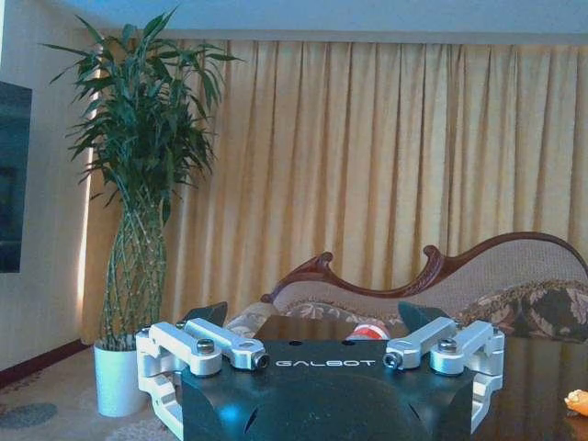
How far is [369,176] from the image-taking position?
8.172ft

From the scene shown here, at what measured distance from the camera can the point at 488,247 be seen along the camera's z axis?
6.258 feet

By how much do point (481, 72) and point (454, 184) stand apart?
0.80 meters

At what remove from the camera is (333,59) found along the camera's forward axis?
100.12 inches

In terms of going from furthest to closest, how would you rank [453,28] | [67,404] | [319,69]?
[319,69] → [453,28] → [67,404]

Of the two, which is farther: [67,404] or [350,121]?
[350,121]

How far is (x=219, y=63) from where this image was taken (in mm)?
2575

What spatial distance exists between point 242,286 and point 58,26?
2.07 meters

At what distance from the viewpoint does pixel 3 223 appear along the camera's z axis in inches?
69.65

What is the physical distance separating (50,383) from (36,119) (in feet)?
5.20

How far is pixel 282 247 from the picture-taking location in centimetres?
255.7

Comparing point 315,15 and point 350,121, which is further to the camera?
point 350,121

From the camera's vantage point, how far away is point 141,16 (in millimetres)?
2281

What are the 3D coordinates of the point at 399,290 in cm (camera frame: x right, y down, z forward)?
(55.6, 35.6, 195.1)

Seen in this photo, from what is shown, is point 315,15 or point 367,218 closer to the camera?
point 315,15

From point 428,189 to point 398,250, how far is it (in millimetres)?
454

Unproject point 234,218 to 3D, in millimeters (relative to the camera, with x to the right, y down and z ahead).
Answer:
(-440, -48, 2591)

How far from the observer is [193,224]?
8.565ft

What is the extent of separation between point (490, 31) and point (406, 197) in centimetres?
112.7

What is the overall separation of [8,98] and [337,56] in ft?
6.43

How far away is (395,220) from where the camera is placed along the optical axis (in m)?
2.46

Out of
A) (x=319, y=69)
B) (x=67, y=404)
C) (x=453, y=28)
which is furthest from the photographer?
(x=319, y=69)

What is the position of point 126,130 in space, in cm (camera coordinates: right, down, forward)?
(-85.0, -47.6, 179.9)
